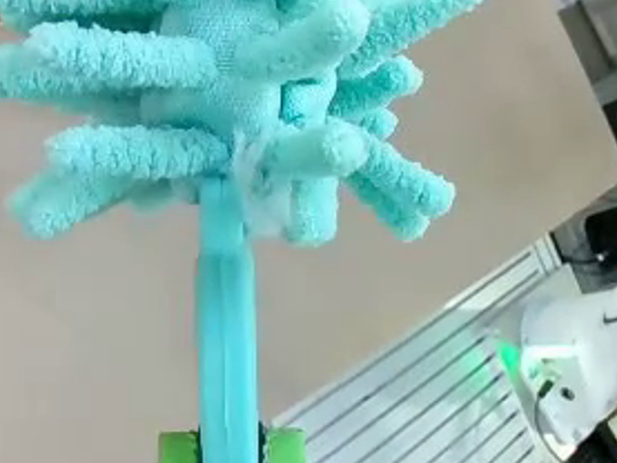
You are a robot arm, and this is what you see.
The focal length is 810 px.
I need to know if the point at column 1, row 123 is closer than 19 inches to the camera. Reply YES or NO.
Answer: NO
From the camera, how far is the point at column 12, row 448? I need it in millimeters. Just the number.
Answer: 555
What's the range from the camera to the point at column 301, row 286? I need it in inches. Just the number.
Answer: 29.6
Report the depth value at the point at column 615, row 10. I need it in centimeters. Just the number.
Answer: 312.5
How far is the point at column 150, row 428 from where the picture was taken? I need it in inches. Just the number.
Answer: 24.6
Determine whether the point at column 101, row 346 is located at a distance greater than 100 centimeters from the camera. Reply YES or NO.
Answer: NO
